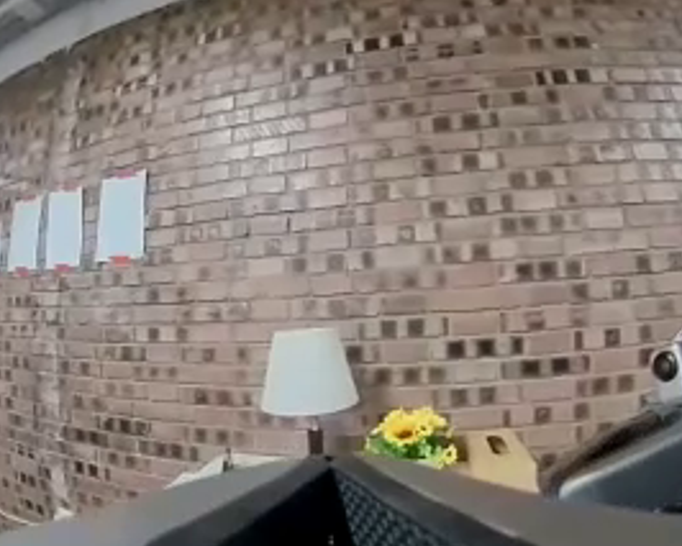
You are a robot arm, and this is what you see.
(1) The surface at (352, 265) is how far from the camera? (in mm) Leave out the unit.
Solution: 1007
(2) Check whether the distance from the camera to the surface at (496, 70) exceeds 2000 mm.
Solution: Nope
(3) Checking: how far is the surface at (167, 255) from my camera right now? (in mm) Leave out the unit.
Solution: 1125
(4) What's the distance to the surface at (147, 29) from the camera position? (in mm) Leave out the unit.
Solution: 1254
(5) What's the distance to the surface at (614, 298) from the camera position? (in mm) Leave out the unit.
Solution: 864
